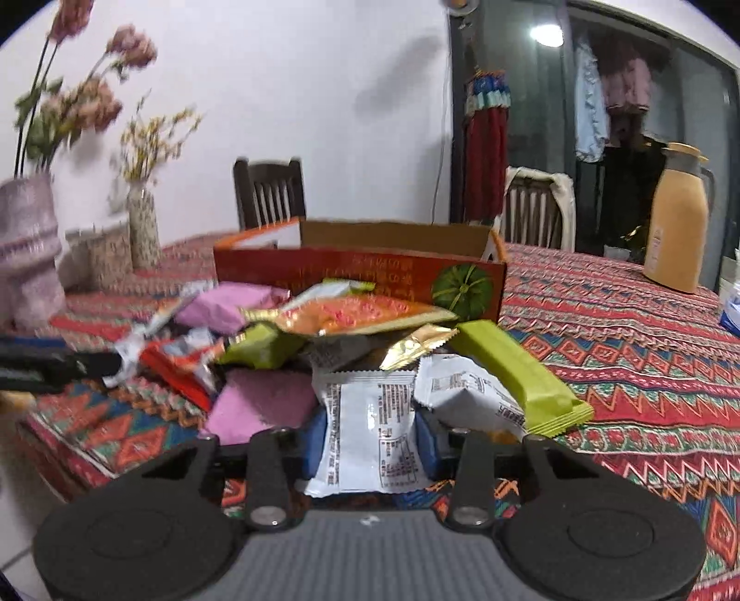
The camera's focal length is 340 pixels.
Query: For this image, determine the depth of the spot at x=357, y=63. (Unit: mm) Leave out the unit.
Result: 1608
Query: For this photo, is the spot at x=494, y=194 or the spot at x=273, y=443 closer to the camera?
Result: spot at x=273, y=443
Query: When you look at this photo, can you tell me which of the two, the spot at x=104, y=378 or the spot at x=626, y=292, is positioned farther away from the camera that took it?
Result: spot at x=626, y=292
